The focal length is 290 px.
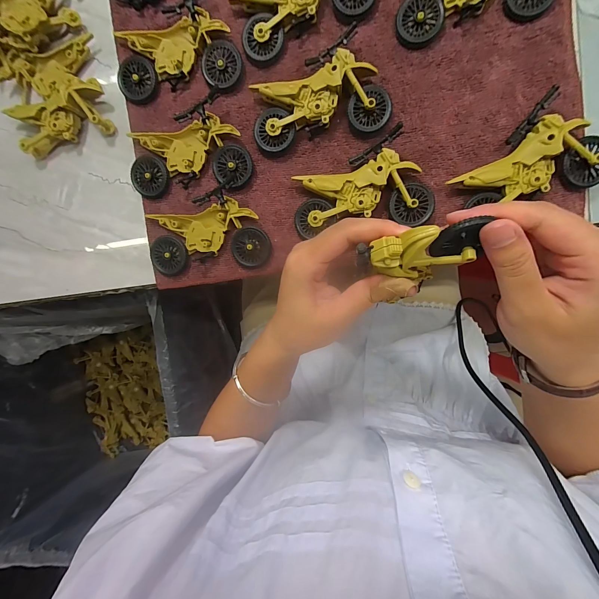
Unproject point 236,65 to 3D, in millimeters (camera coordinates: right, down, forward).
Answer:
(-55, -207, 256)

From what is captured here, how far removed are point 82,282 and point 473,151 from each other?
40.5 centimetres

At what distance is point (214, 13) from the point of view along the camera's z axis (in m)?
0.255

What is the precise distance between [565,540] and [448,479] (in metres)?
0.058

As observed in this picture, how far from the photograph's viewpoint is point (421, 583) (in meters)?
0.145

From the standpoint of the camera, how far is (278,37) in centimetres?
25.0

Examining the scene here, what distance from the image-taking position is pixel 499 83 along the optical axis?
24.0 centimetres

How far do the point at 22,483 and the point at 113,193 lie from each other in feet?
2.134

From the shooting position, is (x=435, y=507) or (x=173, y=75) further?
(x=173, y=75)

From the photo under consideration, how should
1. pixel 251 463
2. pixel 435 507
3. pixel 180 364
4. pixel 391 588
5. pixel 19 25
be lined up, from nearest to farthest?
pixel 391 588
pixel 435 507
pixel 251 463
pixel 19 25
pixel 180 364

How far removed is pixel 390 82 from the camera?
0.822 feet

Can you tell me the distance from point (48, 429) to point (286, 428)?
2.146ft

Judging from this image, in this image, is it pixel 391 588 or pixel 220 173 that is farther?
pixel 220 173

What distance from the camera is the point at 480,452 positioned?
212mm

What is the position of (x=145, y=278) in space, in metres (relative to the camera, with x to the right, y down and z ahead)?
(-0.158, -0.022, 0.297)

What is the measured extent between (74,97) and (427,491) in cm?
43.1

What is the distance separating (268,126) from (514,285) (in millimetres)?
222

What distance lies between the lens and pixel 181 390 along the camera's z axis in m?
0.435

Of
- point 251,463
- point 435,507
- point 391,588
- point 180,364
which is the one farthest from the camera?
point 180,364

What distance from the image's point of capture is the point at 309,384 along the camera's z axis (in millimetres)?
382

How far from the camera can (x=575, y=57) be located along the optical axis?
0.232 metres

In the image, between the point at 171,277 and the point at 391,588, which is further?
the point at 171,277

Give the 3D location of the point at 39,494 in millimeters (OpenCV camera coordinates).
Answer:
(-537, 403, 597)
